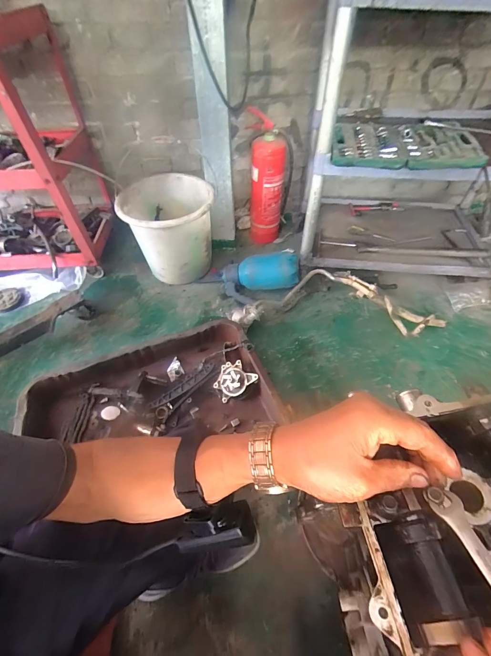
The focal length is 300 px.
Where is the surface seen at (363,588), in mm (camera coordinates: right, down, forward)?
(163, 360, 412)

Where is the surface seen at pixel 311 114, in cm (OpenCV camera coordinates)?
(23.2, -75.1, 104.8)

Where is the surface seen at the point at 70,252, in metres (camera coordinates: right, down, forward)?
(-0.649, -0.278, 1.103)

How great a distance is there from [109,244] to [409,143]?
0.997m

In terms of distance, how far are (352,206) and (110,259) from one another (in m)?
0.881

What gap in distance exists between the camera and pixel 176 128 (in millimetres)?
1036

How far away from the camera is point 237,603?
2.006 ft

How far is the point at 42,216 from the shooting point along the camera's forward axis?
45.80 inches

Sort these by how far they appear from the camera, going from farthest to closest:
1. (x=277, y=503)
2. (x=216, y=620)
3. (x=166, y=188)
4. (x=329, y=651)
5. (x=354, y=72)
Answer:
(x=166, y=188), (x=354, y=72), (x=277, y=503), (x=216, y=620), (x=329, y=651)

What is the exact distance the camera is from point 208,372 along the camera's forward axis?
33.48 inches

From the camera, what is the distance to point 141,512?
27.7cm

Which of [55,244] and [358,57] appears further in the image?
[55,244]

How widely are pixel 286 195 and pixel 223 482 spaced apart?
1246 millimetres

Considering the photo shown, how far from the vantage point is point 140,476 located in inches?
10.92

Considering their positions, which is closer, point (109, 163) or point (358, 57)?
point (358, 57)

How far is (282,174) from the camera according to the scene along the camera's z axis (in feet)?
4.014

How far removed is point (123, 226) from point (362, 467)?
1.067 m

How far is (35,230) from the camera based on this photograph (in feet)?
3.607

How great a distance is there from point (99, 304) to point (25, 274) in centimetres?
29.4

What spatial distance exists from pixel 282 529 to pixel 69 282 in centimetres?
105.8

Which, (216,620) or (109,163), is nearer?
(216,620)

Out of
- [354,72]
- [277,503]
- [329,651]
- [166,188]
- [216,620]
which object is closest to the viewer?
[329,651]

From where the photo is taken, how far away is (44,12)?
74.4 cm
